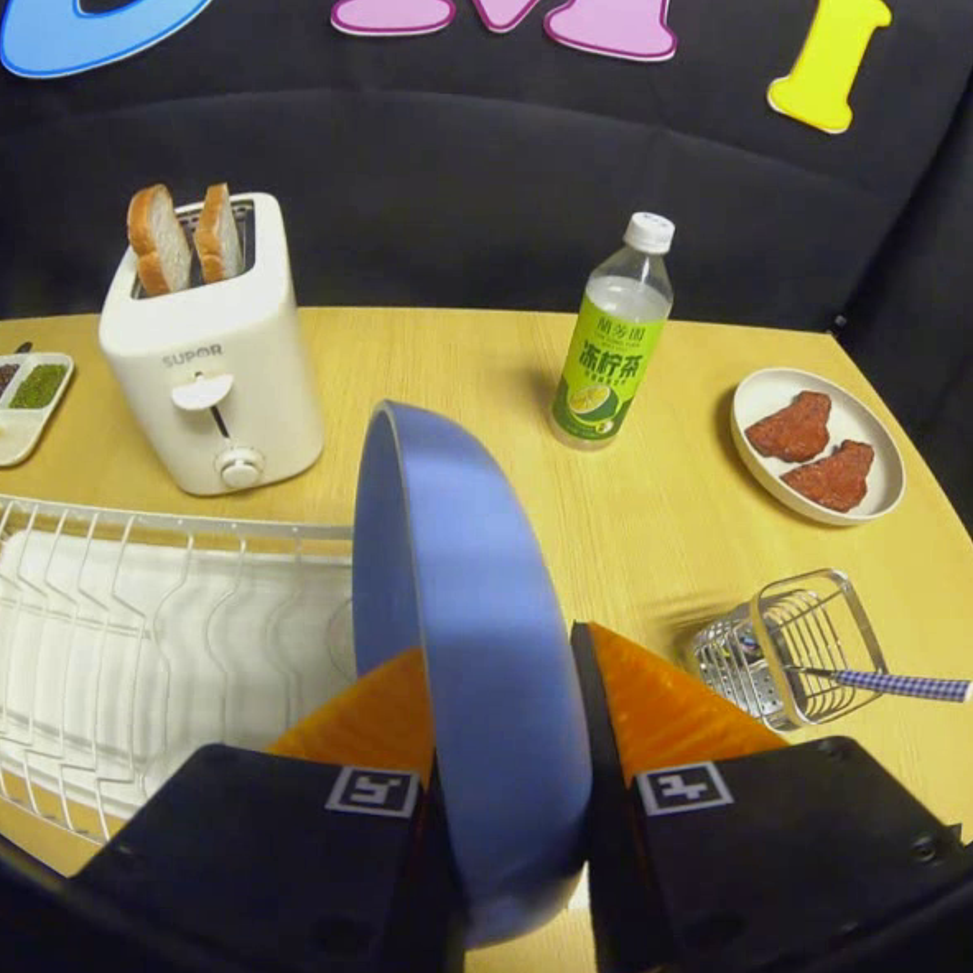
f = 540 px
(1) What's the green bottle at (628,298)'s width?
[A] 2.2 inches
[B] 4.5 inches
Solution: [A] 2.2 inches
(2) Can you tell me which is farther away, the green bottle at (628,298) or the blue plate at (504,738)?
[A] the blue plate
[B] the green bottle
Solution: [B] the green bottle
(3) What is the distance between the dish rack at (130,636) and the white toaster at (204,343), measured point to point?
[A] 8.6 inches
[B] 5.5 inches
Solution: [A] 8.6 inches
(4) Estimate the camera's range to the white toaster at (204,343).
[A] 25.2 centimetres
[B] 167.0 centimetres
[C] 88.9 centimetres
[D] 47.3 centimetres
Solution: [A] 25.2 centimetres
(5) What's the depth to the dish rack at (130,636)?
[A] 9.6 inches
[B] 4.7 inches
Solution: [A] 9.6 inches
